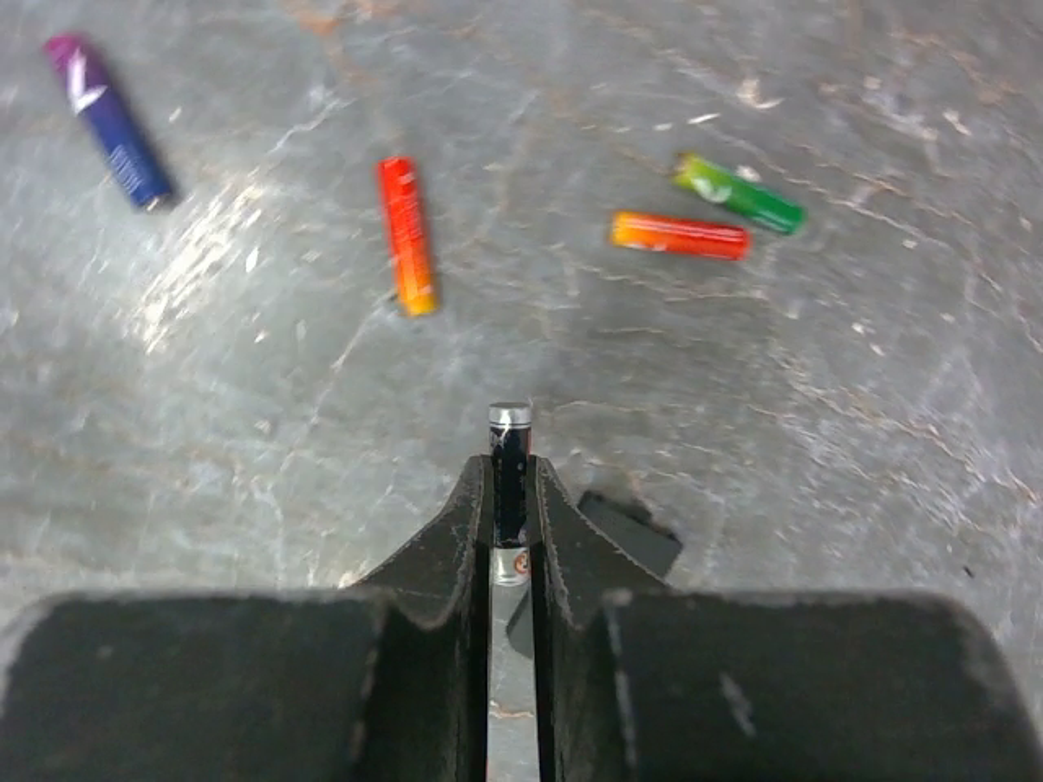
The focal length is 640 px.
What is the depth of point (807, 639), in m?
0.033
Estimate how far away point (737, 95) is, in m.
0.195
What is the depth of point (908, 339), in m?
0.218
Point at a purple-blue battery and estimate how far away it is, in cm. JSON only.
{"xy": [92, 93], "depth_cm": 15.8}
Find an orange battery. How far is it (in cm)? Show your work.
Position in the image: (396, 175)
Edges: (394, 159), (419, 314)
Size in pixels = sqrt((419 - 394)**2 + (314 - 159)**2) = 157 px
Physical size ~ 4.3 cm
Distance from the camera = focal length * physical size / size in pixels = 640 * 4.3 / 157 = 17.5 cm
